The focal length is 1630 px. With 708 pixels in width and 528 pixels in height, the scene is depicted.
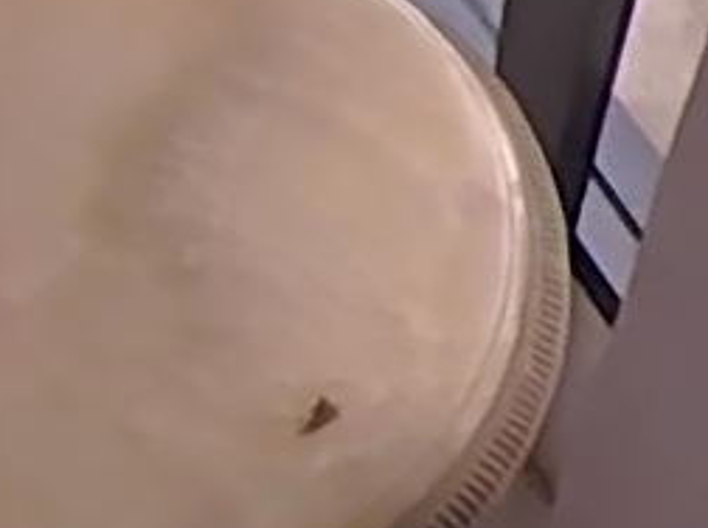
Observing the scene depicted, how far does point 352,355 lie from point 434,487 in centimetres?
6.9

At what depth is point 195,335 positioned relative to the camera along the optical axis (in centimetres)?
75.3

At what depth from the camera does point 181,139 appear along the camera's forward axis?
2.671 feet

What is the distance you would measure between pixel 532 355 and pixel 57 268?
0.225m

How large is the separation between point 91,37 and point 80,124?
46 mm

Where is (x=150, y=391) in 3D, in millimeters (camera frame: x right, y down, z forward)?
(-91, 57, 746)

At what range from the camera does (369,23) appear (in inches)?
32.34

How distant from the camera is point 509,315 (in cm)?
75.0

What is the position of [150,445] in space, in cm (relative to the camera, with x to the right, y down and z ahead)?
(-9.0, 8.0, 74.2)

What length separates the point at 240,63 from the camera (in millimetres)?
828

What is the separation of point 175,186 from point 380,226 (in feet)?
0.350

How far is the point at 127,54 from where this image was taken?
2.723ft

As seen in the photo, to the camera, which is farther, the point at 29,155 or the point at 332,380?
the point at 29,155

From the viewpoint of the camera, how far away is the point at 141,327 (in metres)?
0.757

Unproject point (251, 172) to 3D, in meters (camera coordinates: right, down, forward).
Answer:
(-0.050, -0.044, 0.792)

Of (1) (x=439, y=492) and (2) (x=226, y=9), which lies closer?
(1) (x=439, y=492)

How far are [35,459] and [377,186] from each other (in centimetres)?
19.8

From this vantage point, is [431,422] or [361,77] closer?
[431,422]

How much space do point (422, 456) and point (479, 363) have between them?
49 mm

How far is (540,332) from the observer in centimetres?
76.4

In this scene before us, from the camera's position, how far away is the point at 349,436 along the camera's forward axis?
731 mm
